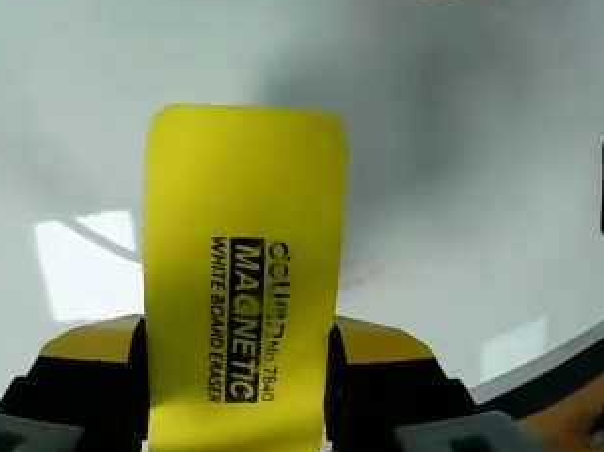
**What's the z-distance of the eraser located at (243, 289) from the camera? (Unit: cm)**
9.3

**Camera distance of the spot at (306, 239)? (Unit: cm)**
9.5

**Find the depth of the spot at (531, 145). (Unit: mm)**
228

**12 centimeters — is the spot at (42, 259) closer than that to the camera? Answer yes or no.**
No

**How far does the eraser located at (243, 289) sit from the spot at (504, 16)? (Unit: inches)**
9.0

